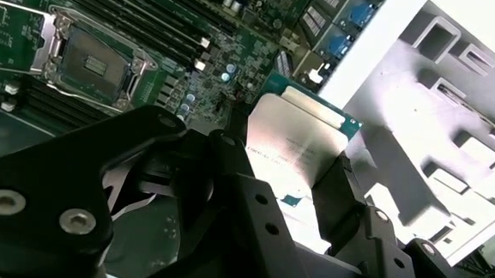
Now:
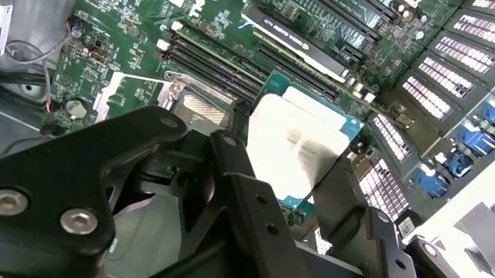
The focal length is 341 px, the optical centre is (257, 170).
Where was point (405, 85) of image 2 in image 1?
[305, 17]
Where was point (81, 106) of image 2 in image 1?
out of view
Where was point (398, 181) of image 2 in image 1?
hidden
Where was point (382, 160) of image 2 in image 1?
hidden
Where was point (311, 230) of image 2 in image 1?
hidden
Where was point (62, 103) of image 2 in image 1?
out of view
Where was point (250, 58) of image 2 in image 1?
out of view
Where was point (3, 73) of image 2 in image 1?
out of view
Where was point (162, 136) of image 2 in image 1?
on the gripper
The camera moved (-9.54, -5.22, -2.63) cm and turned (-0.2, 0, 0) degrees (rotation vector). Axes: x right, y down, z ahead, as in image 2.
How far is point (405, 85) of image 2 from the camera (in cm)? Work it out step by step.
Match in image 1: (305, 17)
Lens distortion: small
Corrected for the turn = (305, 17) rotated by (0.2, 0, 0) degrees = (305, 16)
Shift in x = 305 − 405 = -100 px
Pixels from centre = 305 − 257 = 48 px
Depth = (focal length × move right − pixels from centre × move ahead) ÷ shift = (341 × (-9.54) − 48 × (-2.63)) ÷ (-100) = (-3253.14 − (-126.24)) ÷ (-100) = -3126.9 ÷ (-100) = 31.3 cm
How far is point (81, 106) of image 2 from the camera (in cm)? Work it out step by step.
Match in image 1: out of view, so can't triangulate
Depth ≈ 33.6 cm
